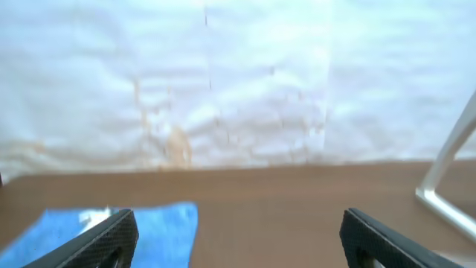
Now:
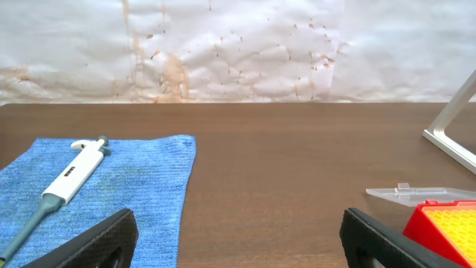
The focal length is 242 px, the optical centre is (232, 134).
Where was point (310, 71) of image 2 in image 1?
[303, 136]
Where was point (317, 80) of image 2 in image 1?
[310, 144]
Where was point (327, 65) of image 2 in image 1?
[318, 131]
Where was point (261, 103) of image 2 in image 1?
[259, 166]
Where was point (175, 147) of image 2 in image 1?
[178, 217]
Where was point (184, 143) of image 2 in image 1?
[186, 212]
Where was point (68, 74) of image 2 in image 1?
[79, 145]
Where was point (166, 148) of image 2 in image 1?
[169, 219]
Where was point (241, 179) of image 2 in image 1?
[242, 250]
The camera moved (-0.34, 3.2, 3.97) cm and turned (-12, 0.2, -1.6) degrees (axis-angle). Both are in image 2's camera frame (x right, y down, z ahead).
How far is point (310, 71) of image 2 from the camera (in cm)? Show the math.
Match in image 1: (303, 136)
Lens distortion: small
Without the rotation = (303, 136) rotated by (12, -0.2, 1.6) degrees = (304, 87)
Disparity in y = 87 − 71 = 16 px
Pixels from centre = 87 − 134 = -47 px
Depth = (focal length × move down − pixels from centre × move ahead) ÷ disparity = (242 × 3.2 − (-47) × 3.97) ÷ 16 = (774.4 − (-186.59)) ÷ 16 = 960.99 ÷ 16 = 60.1 cm
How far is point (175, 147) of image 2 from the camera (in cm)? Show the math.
Match in image 1: (178, 217)
Lens distortion: small
Without the rotation = (178, 217) rotated by (12, -0.2, 1.6) degrees = (178, 162)
Disparity in y = 162 − 147 = 15 px
Pixels from centre = 162 − 134 = 28 px
Depth = (focal length × move down − pixels from centre × move ahead) ÷ disparity = (242 × 3.2 − 28 × 3.97) ÷ 15 = (774.4 − 111.16) ÷ 15 = 663.24 ÷ 15 = 44.2 cm
